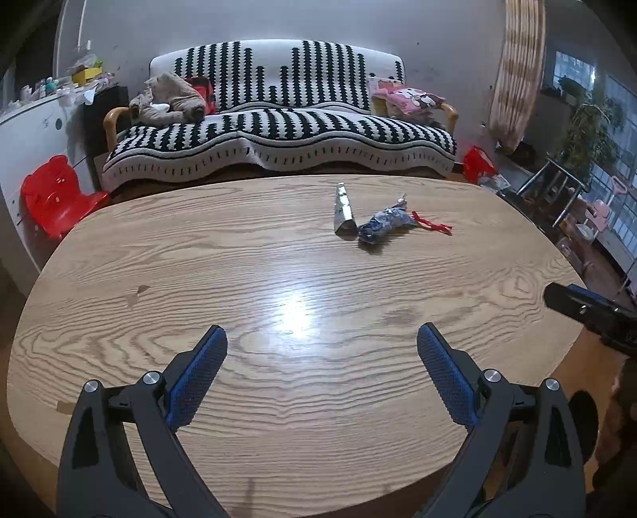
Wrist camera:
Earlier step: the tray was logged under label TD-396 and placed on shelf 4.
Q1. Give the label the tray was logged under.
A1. TD-396

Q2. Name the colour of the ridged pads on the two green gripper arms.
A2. The pads are blue, but the arms are black, not green.

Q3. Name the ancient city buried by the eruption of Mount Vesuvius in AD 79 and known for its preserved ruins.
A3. Pompeii

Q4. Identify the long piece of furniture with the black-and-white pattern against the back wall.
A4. It is a sofa with a patterned cover and wooden armrests.

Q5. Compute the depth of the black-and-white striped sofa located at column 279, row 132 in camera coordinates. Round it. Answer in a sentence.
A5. In this image, the depth of the black-and-white striped sofa located at column 279, row 132 is roughly 82 centimeters.

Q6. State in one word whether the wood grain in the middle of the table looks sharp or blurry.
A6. Sharp

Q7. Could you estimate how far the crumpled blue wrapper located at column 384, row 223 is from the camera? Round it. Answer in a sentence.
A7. Measured from the camera, the crumpled blue wrapper located at column 384, row 223 is 35 centimeters away.

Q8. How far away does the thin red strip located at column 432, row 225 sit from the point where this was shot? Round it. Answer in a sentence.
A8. The thin red strip located at column 432, row 225 is at a depth of 39 centimeters.

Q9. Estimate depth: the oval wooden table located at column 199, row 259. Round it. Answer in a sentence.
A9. The estimated depth of the oval wooden table located at column 199, row 259 from the camera is 30 centimeters.

